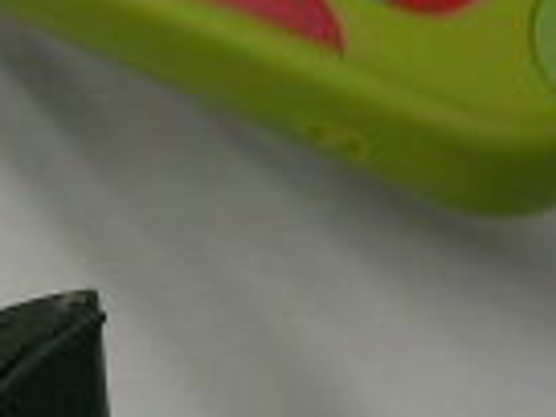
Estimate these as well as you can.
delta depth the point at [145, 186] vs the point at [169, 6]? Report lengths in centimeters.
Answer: 8.4cm
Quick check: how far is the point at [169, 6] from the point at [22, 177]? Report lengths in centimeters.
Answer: 10.1cm
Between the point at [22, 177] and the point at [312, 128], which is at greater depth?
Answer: the point at [22, 177]
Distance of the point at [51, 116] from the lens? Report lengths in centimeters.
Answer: 20.0cm
